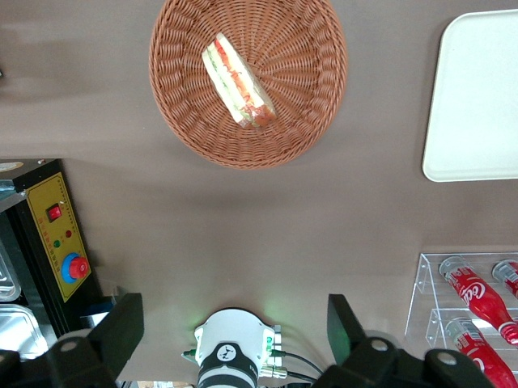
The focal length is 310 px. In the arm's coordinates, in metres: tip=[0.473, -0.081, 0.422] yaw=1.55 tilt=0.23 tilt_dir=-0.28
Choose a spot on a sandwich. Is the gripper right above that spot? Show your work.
Sandwich: pixel (247, 101)
Where the gripper would land: (266, 139)
Offset right in the image ≈ -0.022 m
Offset up in the image ≈ 0.073 m
Image right, in the arm's axes = (cos(yaw), sin(yaw)) = (cos(1.55), sin(1.55)) = (0.021, 1.000)
Image up, in the arm's axes = (-sin(yaw), cos(yaw)) = (-1.000, 0.021)
Move = offset right · image right + offset up · image up = -0.022 · (0.021, 1.000) + 0.073 · (-1.000, 0.021) = (-0.073, -0.020) m
Goal = tip + move = (0.473, -0.081) + (-0.073, -0.020) = (0.400, -0.101) m
Length of the move = √((-0.073)² + (-0.020)²) = 0.076 m
Lined up (within 0.02 m)? 0.076 ≥ 0.02, so no
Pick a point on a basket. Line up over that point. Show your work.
Basket: pixel (290, 40)
Where the gripper would land: (266, 139)
Offset right in the image ≈ 0.037 m
Offset up in the image ≈ 0.153 m
Image right, in the arm's axes = (cos(yaw), sin(yaw)) = (cos(1.55), sin(1.55)) = (0.021, 1.000)
Image up, in the arm's axes = (-sin(yaw), cos(yaw)) = (-1.000, 0.021)
Move = offset right · image right + offset up · image up = 0.037 · (0.021, 1.000) + 0.153 · (-1.000, 0.021) = (-0.152, 0.040) m
Goal = tip + move = (0.473, -0.081) + (-0.152, 0.040) = (0.321, -0.041) m
Length of the move = √((-0.152)² + 0.040²) = 0.157 m
Lined up already (within 0.02 m)? 0.157 ≥ 0.02, so no
